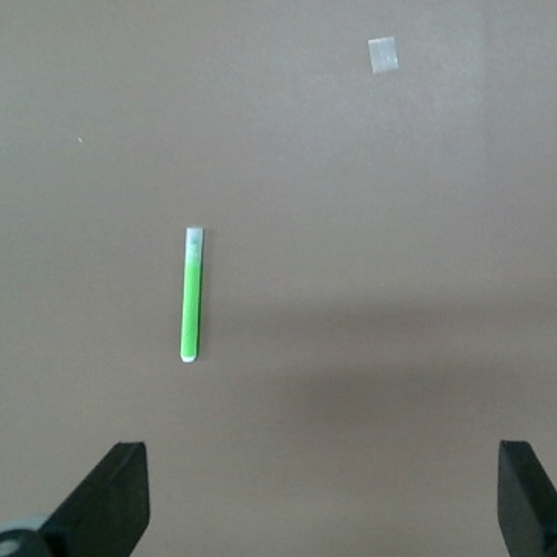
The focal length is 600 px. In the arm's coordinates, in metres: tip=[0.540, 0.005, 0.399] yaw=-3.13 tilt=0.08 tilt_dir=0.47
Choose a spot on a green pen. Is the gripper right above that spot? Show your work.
Green pen: pixel (189, 295)
Going straight down, the gripper lands at: (382, 241)
Gap right in the image ≈ -0.189 m
Gap up in the image ≈ -0.051 m
Image right, in the arm's axes = (cos(yaw), sin(yaw)) = (cos(-3.13), sin(-3.13)) = (-1.000, -0.012)
Image up, in the arm's axes = (-sin(yaw), cos(yaw)) = (0.012, -1.000)
Move = gap right × image right + gap up × image up = -0.189 × (-1.000, -0.012) + (-0.051) × (0.012, -1.000) = (0.188, 0.053) m
Target = tip + move = (0.540, 0.005) + (0.188, 0.053) = (0.728, 0.058) m
Distance to move = √(0.188² + 0.053²) = 0.195 m
Lined up (within 0.02 m)? 0.195 ≥ 0.02, so no
